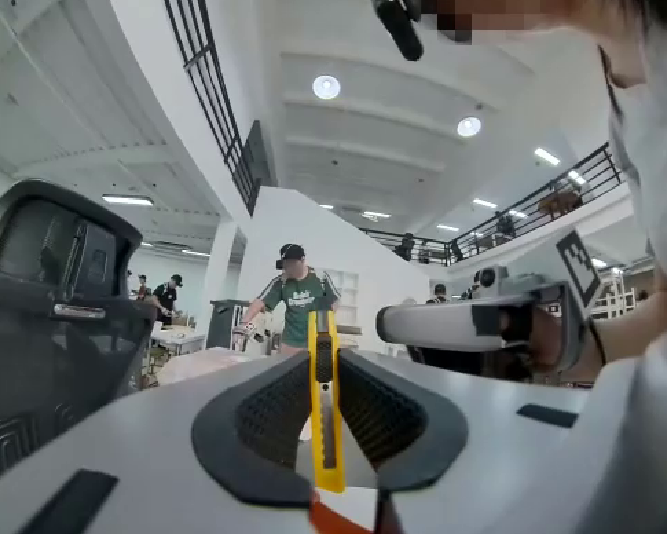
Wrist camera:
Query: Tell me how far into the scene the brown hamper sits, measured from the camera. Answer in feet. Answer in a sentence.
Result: The camera can't see the brown hamper from here.
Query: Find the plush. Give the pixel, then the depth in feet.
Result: I don't see any plush in this image.
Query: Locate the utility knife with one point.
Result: (326, 403)
